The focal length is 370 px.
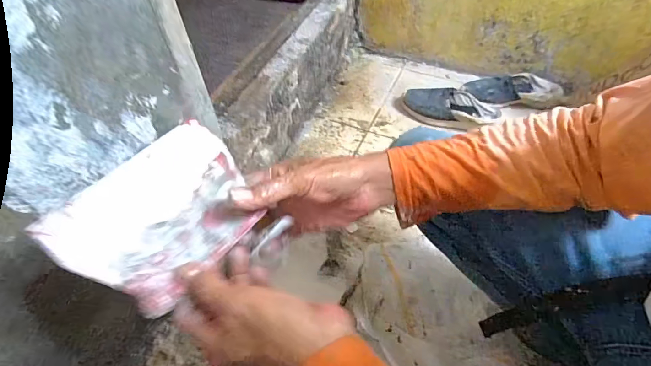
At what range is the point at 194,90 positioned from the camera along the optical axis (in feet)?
1.83

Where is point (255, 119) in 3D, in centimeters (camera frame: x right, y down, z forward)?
(-14.3, -12.9, 74.7)

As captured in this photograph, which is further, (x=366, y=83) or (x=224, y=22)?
(x=366, y=83)

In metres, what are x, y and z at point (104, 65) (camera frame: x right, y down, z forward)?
(-0.251, -0.134, 0.416)

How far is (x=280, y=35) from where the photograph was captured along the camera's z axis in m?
0.95

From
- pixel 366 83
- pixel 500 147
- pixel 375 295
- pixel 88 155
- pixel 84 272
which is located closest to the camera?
pixel 84 272

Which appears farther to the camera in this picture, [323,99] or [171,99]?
[323,99]

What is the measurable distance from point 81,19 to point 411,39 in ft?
3.03

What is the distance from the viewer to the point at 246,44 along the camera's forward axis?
3.094ft

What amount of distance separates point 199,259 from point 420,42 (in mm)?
987

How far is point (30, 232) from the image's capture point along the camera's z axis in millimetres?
303

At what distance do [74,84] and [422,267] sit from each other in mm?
620

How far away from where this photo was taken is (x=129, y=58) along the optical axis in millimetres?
443

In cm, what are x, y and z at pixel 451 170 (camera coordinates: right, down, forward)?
(12.9, -1.3, 37.4)

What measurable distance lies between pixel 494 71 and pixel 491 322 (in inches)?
31.22

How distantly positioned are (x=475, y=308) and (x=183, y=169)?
55.4cm

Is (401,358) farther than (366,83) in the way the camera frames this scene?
No

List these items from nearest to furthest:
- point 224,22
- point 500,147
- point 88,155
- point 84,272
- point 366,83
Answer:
point 84,272 → point 500,147 → point 88,155 → point 224,22 → point 366,83

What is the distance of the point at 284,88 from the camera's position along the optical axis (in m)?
0.82

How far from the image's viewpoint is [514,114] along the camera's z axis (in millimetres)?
981

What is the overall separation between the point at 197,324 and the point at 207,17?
0.85 m

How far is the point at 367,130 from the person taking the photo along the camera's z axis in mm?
978

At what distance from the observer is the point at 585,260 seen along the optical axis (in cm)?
39.4
